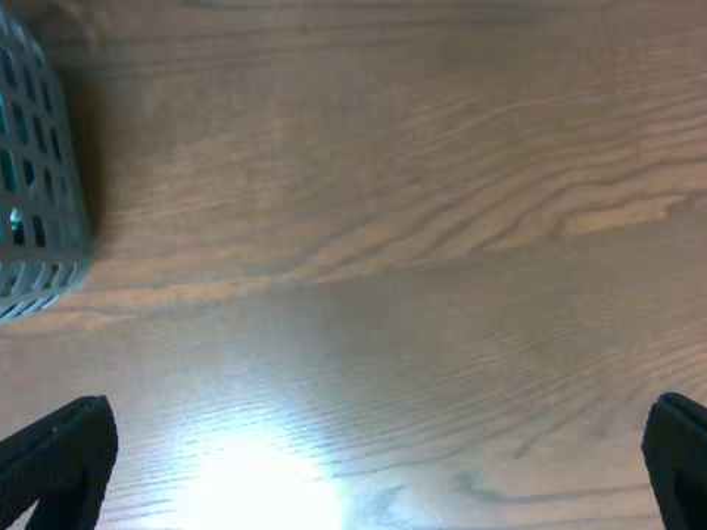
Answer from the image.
Relative to the camera, point 103,119 sits at a depth of 41 centimeters.
Measured from the camera, point 174,131 is 41 centimeters away.
The segment joining point 561,455 and point 286,367 has a length of 25 centimeters.
